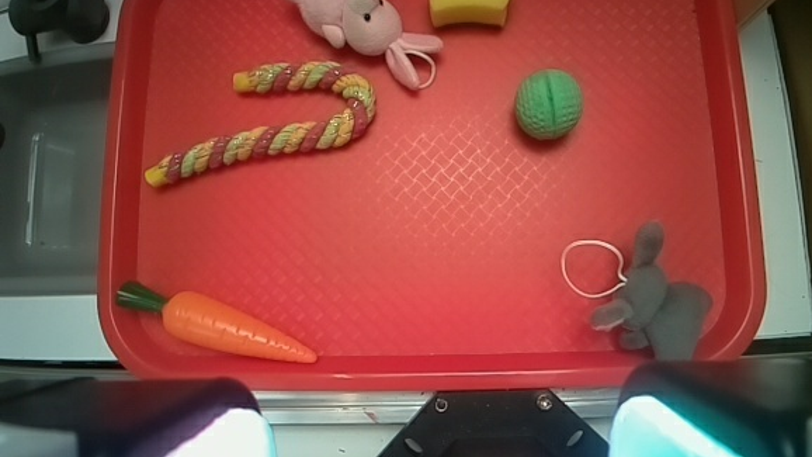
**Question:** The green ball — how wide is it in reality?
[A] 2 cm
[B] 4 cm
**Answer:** B

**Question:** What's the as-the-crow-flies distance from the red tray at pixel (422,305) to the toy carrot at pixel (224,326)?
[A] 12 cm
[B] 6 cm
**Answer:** A

